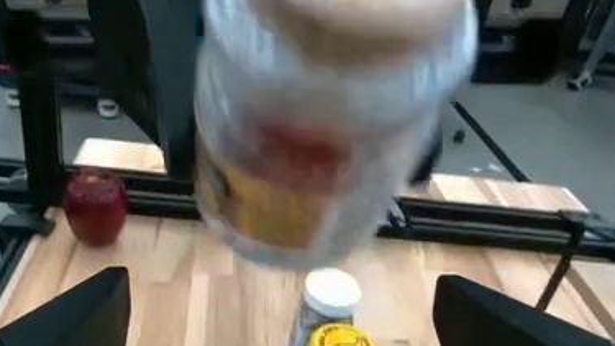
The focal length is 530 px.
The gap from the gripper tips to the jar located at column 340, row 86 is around 5.3 cm.
